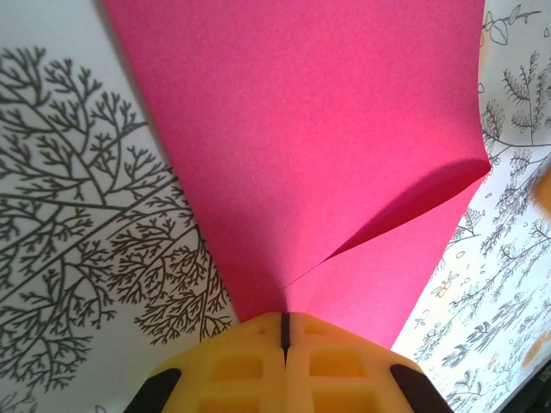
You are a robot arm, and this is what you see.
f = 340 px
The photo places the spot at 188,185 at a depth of 65 mm.
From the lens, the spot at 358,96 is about 79 mm away.
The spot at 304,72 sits 69 mm from the camera.
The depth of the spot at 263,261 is 82 mm.
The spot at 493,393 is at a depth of 283 mm.
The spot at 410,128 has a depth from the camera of 93 mm.
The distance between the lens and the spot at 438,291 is 146 mm.
